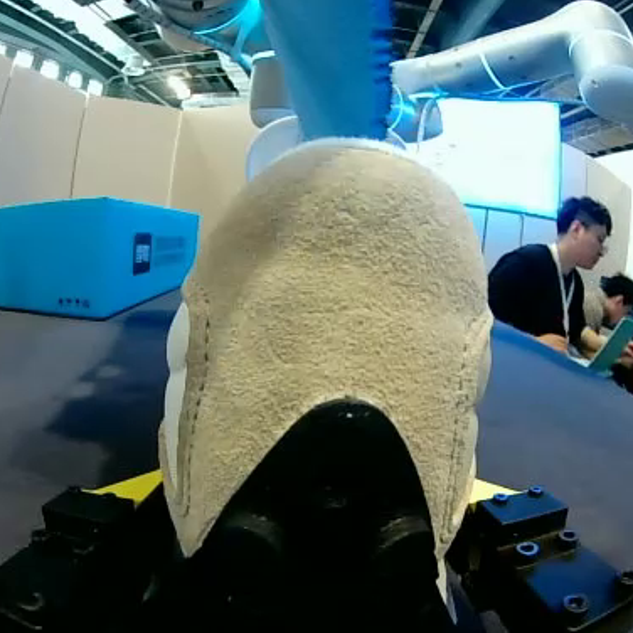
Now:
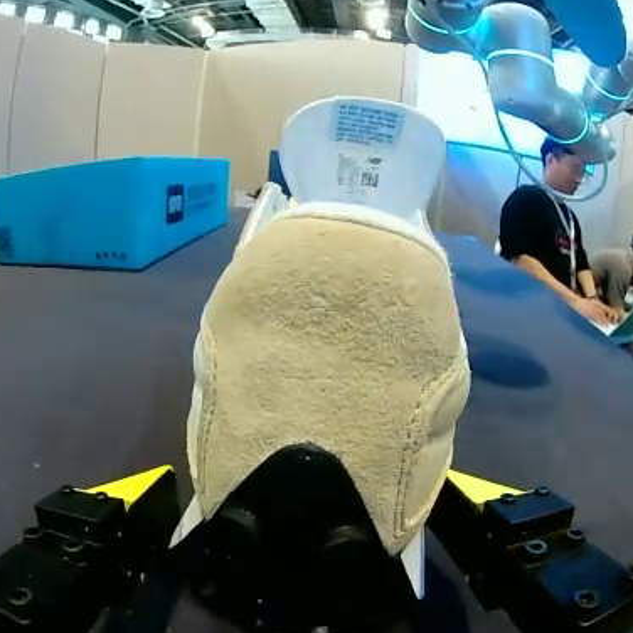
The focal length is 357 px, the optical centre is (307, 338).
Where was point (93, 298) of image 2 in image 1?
[53, 342]
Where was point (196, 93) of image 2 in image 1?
[169, 153]
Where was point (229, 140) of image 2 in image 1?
[200, 203]
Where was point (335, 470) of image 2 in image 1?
moved
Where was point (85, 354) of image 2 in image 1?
[37, 393]
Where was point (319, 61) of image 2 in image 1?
hidden
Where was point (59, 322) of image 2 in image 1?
[16, 361]
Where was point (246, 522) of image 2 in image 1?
moved
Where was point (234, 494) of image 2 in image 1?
moved
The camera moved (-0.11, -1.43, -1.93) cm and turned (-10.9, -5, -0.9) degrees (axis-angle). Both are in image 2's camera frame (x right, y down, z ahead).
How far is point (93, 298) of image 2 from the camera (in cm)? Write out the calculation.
In image 1: (53, 342)
Lens distortion: too large to triangulate
Depth by eye ≈ 31.3 cm
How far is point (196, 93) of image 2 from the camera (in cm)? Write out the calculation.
In image 1: (169, 153)
Lens distortion: too large to triangulate
Depth by eye ≈ 218.8 cm
